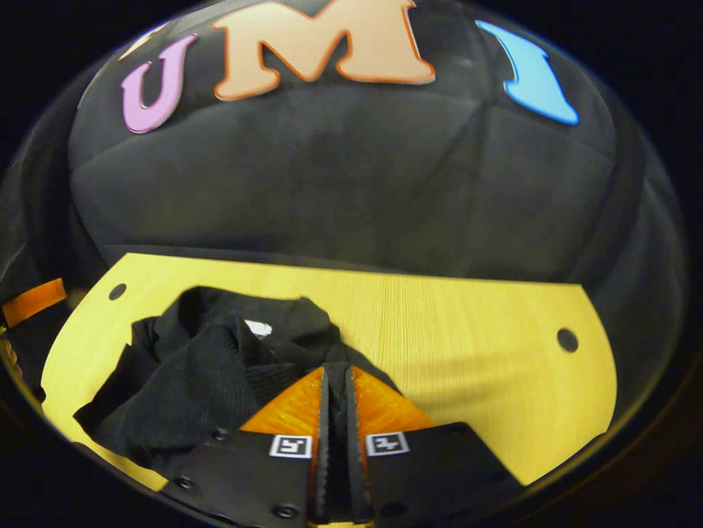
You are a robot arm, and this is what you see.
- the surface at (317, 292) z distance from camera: 359 mm
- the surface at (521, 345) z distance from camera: 263 mm
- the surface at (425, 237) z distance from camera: 360 mm
